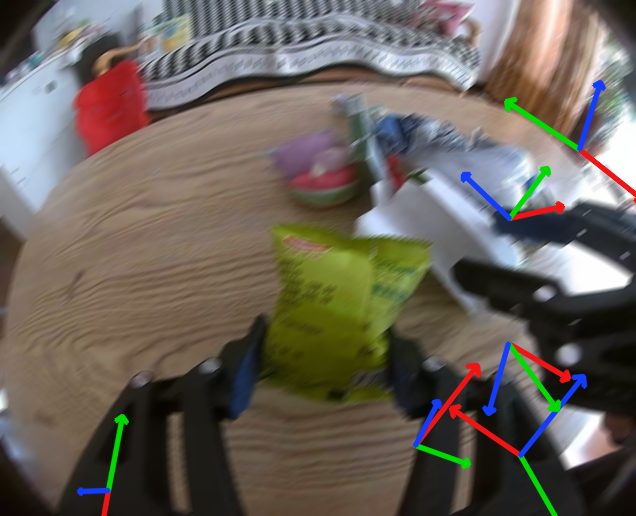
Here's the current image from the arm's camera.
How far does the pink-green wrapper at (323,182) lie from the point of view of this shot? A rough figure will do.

162 millimeters

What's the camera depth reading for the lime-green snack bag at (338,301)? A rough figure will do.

85 millimeters

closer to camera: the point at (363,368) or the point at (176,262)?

the point at (363,368)

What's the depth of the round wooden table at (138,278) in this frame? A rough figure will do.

159 millimeters

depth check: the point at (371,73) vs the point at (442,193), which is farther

the point at (371,73)

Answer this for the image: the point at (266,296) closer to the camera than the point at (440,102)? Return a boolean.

true

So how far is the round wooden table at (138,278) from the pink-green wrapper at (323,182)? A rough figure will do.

165 millimeters

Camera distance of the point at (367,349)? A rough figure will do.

81 millimeters

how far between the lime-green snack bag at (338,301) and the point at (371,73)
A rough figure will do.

997 millimeters

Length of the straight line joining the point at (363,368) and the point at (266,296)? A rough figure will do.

89 millimeters

